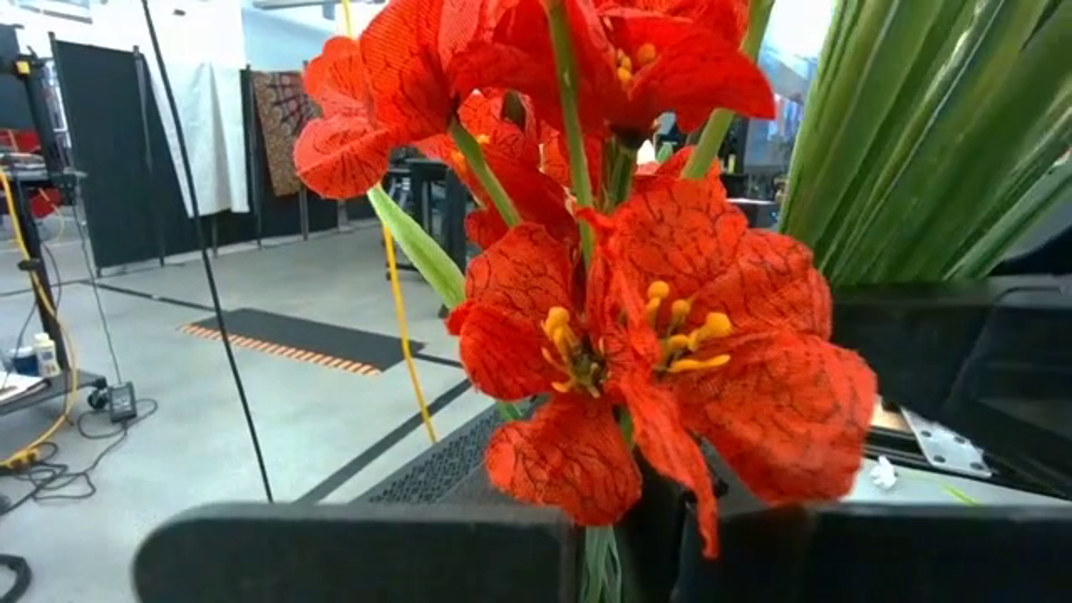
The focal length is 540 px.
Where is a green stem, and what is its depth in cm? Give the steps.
Location: (466, 143)
Edges: (452, 119), (513, 224)
Size in the image = √((513 − 452)² + (224 − 119)²) = 121 px
Physical size ≈ 2.1 cm
Depth = focal length × physical size ÷ size in the image = 540 × 2.1 ÷ 121 = 9.4 cm
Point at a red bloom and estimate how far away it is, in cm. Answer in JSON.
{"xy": [660, 61], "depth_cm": 8.8}
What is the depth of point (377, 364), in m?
2.914
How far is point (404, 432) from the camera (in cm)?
226.2
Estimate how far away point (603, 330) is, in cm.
8.6
